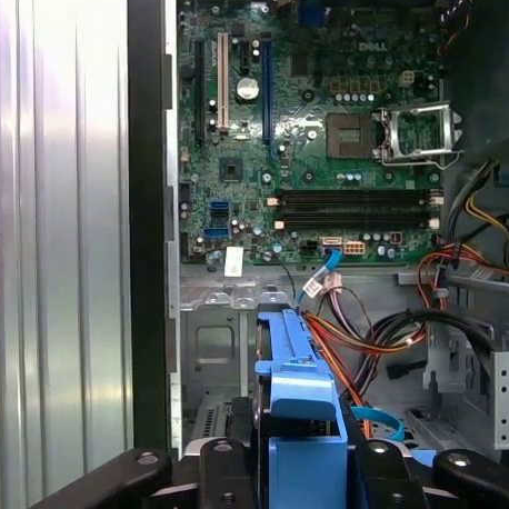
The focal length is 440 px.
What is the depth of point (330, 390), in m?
0.121
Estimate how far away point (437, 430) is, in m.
0.392
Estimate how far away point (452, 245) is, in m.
0.388
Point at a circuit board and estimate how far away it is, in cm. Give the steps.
Location: (280, 95)
Edges: (308, 261), (310, 26)
Size in pixels = sqrt((310 - 308)^2 + (261 - 26)^2) = 235 px
Physical size: about 21.8 cm
Distance = focal length * physical size / size in pixels = 440 * 21.8 / 235 = 40.8 cm
